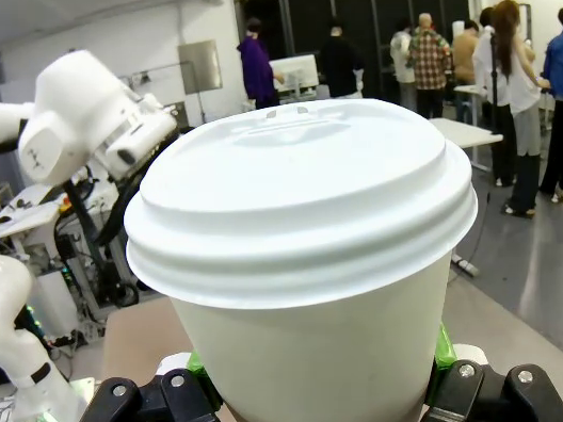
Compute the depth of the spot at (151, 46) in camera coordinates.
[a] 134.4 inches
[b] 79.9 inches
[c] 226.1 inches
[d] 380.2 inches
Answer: c
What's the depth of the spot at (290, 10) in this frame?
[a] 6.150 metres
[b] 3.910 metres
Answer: a
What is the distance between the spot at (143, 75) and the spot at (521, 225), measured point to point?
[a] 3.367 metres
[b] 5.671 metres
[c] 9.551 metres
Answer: b
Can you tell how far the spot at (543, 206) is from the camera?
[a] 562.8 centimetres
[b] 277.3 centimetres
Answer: b
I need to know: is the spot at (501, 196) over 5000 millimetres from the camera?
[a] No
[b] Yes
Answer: a
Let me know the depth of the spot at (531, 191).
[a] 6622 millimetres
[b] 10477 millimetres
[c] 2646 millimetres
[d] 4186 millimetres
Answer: c
